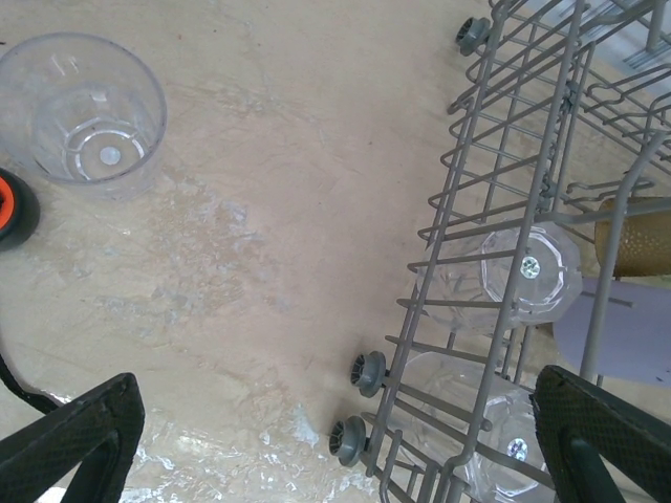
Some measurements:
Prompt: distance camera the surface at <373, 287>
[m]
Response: 0.353

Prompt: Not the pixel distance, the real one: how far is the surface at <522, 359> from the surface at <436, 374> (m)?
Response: 0.160

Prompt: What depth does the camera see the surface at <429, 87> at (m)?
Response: 0.397

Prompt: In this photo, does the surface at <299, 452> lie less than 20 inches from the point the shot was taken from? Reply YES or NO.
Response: YES

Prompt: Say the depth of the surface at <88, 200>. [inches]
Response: 11.4

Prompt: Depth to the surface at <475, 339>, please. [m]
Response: 0.379

